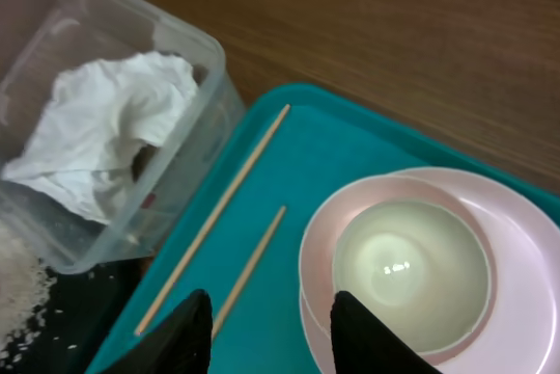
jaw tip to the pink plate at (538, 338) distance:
228mm
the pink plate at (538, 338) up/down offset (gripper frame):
down by 112mm
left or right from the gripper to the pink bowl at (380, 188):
right
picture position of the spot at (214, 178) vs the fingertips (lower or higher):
higher
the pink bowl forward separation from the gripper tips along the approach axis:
160mm
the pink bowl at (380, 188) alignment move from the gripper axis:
right by 82mm, down by 36mm
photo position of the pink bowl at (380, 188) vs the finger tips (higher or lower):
higher
